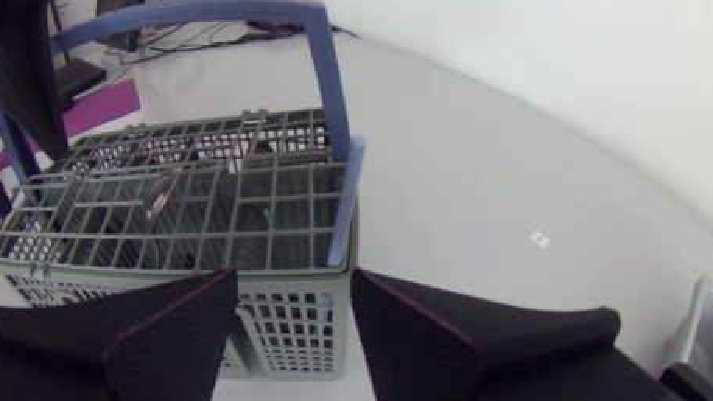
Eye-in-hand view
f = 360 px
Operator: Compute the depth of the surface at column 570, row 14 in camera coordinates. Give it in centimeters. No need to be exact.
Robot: 41cm
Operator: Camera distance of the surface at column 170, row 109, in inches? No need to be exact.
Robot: 21in
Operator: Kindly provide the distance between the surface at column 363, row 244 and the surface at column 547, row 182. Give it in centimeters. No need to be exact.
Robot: 24cm
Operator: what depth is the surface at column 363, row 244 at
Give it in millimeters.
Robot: 311mm
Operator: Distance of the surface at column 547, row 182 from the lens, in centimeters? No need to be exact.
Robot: 38cm
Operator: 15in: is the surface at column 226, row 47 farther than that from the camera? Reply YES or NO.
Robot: YES
